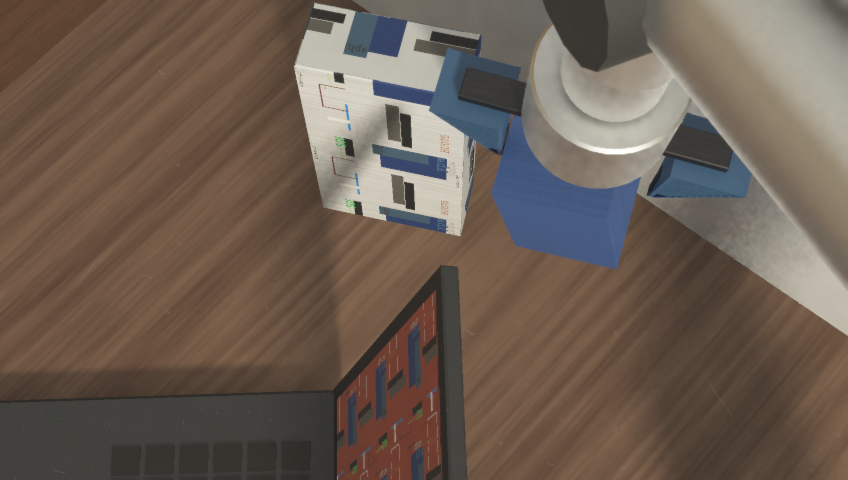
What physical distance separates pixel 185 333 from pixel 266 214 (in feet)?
0.290

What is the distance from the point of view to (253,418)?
28.43 inches

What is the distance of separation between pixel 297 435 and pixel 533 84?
30.5 cm

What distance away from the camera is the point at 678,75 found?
1.149 ft

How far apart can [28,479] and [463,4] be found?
365 millimetres

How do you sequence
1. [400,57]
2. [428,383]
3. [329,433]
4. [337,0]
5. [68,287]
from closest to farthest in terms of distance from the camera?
[428,383], [400,57], [329,433], [68,287], [337,0]

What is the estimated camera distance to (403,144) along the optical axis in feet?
2.228

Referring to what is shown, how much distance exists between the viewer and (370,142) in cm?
68.6

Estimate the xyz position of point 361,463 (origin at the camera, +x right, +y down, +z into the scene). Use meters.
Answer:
(-0.032, 0.114, 0.652)

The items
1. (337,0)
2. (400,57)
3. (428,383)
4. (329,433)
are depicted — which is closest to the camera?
(428,383)

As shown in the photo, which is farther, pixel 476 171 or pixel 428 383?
pixel 476 171

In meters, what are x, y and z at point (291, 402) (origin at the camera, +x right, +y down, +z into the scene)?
(-0.075, 0.092, 0.725)

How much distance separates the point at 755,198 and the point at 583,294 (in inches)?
4.74

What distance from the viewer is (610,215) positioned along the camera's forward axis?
59.6 cm

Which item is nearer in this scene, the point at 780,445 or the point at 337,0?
the point at 780,445

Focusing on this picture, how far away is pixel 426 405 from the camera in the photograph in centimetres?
55.6

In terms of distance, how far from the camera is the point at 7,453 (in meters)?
0.716

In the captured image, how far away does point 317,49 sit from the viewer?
630 mm

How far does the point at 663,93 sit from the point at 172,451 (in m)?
0.369

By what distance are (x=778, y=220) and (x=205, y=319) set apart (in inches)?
13.15

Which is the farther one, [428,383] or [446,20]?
[446,20]

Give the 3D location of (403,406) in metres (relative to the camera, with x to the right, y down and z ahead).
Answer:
(-0.009, 0.077, 0.589)

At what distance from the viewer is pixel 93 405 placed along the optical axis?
2.383 ft
